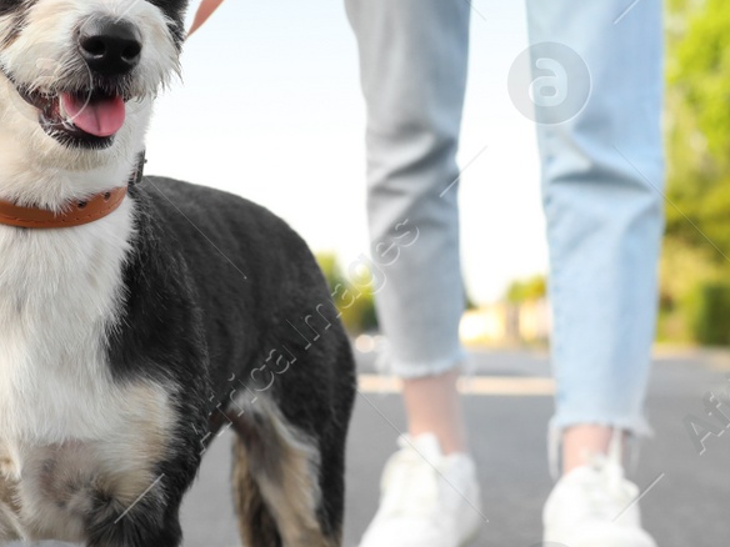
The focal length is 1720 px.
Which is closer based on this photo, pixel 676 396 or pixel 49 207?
pixel 49 207

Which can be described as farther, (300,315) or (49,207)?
(300,315)

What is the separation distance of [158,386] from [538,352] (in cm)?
4496

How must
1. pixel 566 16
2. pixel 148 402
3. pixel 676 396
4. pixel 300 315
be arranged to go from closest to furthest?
pixel 148 402
pixel 300 315
pixel 566 16
pixel 676 396

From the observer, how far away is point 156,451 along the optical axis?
8.74 feet

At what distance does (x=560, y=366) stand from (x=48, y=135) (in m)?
1.96

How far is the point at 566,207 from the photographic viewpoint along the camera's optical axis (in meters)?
4.39

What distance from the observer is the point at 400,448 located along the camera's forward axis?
190 inches

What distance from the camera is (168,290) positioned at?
281 centimetres

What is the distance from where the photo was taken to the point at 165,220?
3.01 m

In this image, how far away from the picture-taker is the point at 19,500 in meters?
2.63

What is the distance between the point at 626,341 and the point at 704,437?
7.23 meters

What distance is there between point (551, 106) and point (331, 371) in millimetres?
1193

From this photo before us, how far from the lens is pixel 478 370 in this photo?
25.5m

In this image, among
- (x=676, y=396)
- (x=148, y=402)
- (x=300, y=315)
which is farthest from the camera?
(x=676, y=396)

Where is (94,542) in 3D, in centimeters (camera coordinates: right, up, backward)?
(-43, -43, -271)

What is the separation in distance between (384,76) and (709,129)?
133 ft

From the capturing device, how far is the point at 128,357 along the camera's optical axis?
268 centimetres

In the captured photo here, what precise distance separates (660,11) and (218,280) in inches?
68.1

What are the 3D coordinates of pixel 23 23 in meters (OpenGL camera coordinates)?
(-0.53, 0.39, -2.65)

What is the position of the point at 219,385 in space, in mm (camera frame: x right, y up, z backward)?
(-254, -195, -2980)

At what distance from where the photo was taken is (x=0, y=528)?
270cm

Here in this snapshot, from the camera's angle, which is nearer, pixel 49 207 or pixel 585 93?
pixel 49 207
